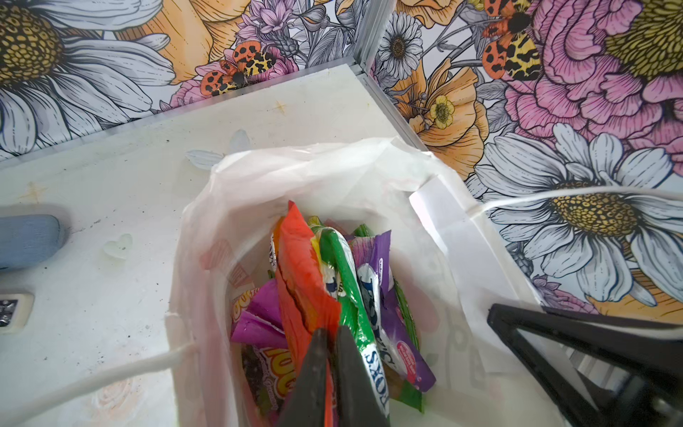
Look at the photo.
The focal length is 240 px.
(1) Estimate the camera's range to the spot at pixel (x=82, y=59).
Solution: 0.312 meters.
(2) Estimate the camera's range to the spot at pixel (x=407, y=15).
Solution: 0.485 meters.
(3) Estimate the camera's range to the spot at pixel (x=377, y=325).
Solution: 0.202 meters.
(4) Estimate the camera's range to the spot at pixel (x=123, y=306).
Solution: 0.305 meters.
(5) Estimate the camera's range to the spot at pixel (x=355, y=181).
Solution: 0.201 meters.
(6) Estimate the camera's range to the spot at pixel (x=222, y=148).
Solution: 0.415 meters.
